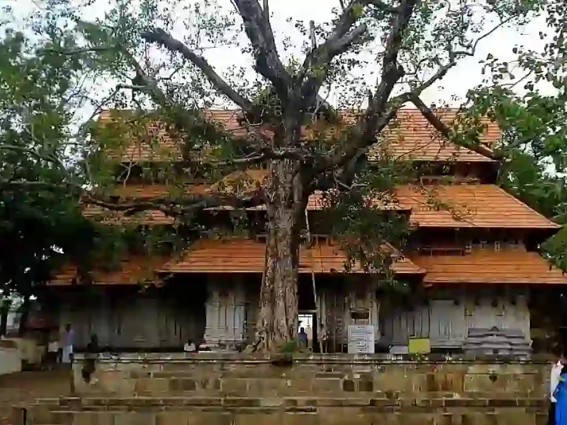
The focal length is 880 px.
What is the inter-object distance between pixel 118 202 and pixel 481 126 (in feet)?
17.3

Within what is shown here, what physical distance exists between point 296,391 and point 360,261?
163 inches

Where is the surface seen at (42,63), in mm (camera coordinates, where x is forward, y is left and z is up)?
(11748, 3171, 1971)

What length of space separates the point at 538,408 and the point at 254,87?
19.5 feet

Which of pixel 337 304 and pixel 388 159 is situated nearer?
pixel 388 159

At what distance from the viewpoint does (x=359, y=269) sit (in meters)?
19.1

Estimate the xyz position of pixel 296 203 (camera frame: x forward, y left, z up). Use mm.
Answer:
(11945, -180, 120)

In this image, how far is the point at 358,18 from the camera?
11.8 meters

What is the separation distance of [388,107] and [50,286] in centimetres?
1250

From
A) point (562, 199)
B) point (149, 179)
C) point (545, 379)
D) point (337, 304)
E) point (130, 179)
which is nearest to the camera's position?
point (562, 199)

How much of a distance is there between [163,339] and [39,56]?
11.1 m

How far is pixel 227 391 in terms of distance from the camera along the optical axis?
34.9ft

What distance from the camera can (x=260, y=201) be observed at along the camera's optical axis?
1247 cm

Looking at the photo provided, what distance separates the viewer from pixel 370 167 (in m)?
13.0

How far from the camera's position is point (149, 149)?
12.0 metres

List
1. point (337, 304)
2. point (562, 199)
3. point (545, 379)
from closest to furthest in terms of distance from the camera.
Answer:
point (562, 199) → point (545, 379) → point (337, 304)

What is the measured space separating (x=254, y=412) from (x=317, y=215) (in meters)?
5.59

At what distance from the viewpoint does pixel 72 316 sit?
2196 cm

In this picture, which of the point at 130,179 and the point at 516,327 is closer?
the point at 130,179

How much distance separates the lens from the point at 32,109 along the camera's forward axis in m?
11.8

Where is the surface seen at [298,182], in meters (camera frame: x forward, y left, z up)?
(12.05, -0.21, 0.41)

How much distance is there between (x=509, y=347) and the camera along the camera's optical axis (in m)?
13.2

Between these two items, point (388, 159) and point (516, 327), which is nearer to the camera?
point (388, 159)
